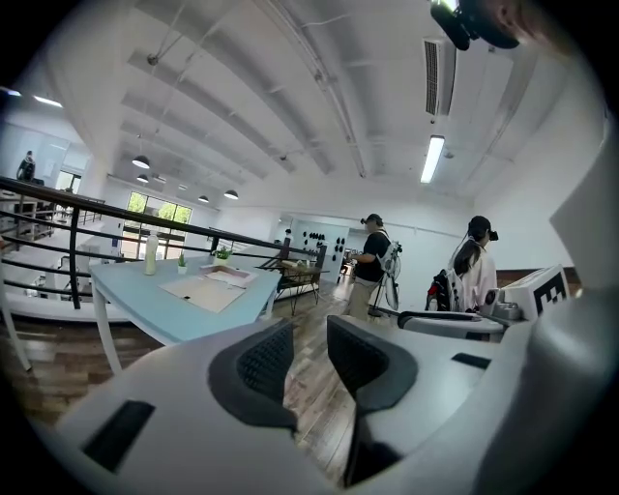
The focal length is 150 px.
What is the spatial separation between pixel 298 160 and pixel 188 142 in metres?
3.775

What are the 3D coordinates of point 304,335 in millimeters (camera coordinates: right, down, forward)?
(-71, 1105, 1676)

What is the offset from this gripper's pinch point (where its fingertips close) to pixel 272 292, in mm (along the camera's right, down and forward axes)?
(-251, 237, 802)

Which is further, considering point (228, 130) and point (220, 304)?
point (228, 130)

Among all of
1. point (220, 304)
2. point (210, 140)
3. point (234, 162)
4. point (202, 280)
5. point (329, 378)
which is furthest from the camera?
point (234, 162)

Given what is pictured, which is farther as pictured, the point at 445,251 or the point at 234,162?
the point at 234,162

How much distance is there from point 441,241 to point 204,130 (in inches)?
277.19

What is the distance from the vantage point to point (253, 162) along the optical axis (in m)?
4.813

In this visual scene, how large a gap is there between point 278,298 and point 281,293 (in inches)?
5.24

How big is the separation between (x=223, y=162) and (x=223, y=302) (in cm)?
600.6

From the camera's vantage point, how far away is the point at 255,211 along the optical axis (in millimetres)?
5695

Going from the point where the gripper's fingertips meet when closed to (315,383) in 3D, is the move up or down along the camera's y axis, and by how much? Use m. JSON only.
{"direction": "down", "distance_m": 1.095}

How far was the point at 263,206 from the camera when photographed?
5449 millimetres

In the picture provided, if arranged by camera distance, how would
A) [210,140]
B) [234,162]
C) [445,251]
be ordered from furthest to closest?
1. [234,162]
2. [210,140]
3. [445,251]

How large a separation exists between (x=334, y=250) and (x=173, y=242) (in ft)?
25.814

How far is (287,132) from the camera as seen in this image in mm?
3134

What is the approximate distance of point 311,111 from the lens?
2.303m

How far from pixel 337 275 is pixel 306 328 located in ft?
13.644

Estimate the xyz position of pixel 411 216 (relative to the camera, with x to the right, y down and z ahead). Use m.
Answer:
(2.539, -0.792, 3.218)

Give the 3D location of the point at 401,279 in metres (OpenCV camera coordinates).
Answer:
(2.234, 0.786, 3.201)

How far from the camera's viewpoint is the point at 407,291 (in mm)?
3101

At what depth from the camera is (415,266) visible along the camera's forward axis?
3.095m

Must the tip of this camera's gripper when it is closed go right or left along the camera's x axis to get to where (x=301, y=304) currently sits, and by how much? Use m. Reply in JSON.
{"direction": "left", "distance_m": 0.174}

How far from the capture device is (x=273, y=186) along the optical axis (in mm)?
5393

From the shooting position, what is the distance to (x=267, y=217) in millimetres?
5404

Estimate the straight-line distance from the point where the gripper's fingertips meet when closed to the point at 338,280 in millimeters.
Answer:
5967
